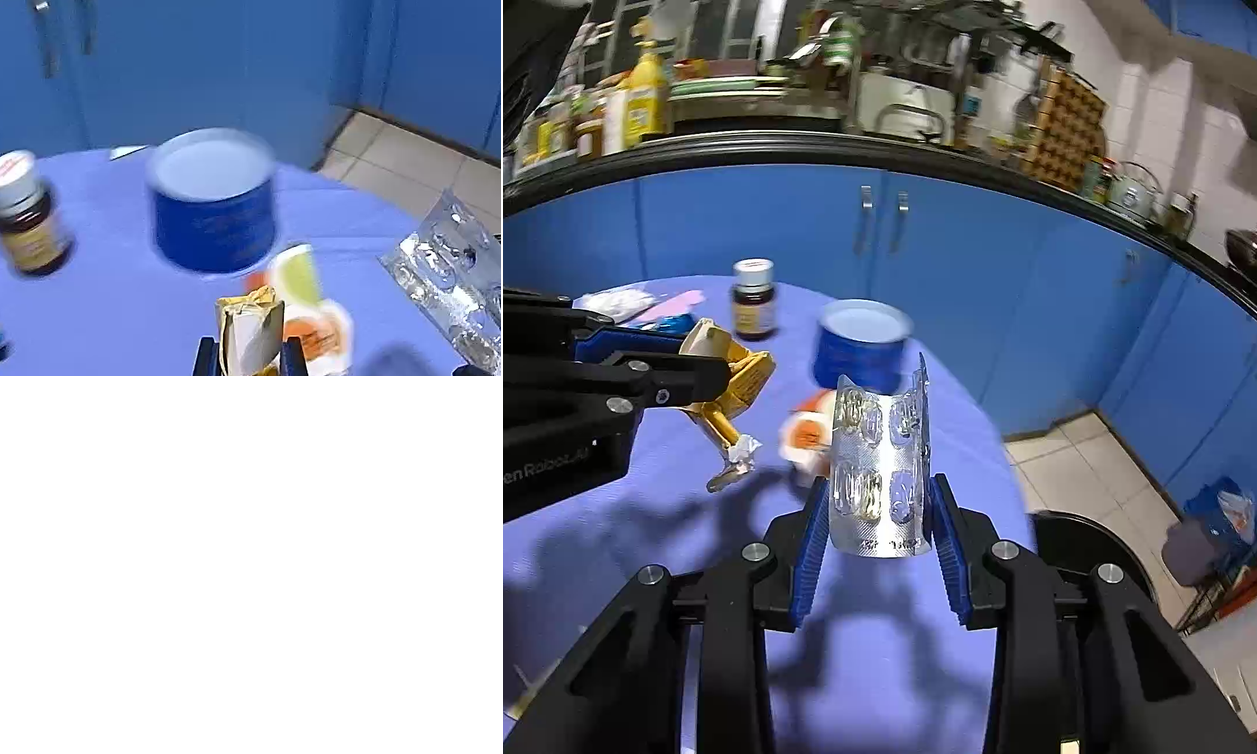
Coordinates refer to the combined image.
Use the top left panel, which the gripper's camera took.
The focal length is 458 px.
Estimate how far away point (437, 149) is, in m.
1.389
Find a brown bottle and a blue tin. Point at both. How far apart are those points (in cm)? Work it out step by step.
Brown bottle: at (26, 216), depth ≈ 23.2 cm
Blue tin: at (212, 209), depth ≈ 23.3 cm
Difference in the image plane ≈ 10.4 cm
Depth difference = 23.3 − 23.2 = 0.1 cm
Straight-line distance = √(difference in the image plane² + depth difference²) = √(10.4² + 0.1²) = 10.4 cm
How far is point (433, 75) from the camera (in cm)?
126.3
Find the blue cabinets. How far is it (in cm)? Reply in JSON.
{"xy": [179, 30], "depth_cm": 60.8}
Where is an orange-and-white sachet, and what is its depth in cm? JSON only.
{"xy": [320, 320], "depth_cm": 19.8}
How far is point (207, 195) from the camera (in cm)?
23.2
